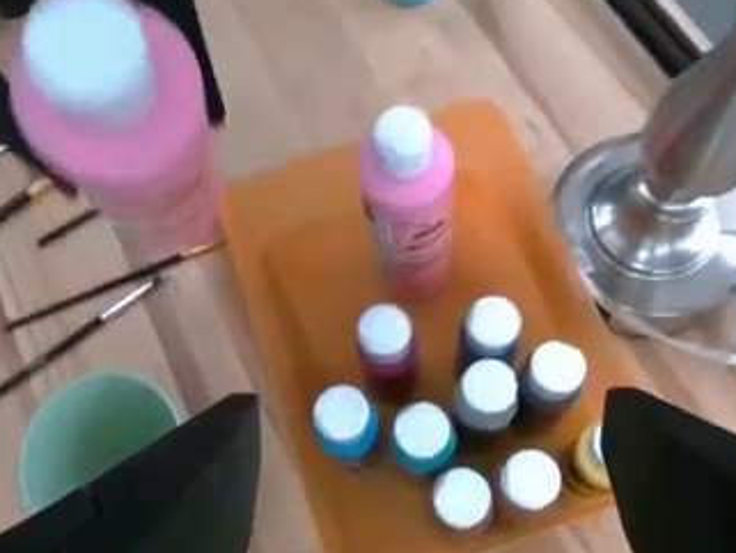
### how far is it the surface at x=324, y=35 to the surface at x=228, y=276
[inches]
8.3 inches

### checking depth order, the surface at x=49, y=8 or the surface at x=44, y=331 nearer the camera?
the surface at x=49, y=8

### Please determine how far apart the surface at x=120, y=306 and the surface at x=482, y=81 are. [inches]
12.0 inches

